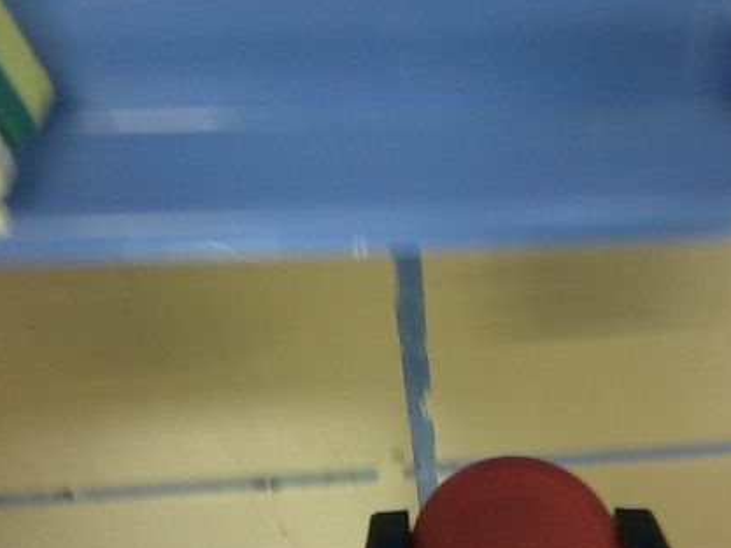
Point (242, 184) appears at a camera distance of 22.1 cm.
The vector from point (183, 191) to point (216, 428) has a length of 13.3 cm.
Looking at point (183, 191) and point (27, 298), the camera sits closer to point (183, 191).
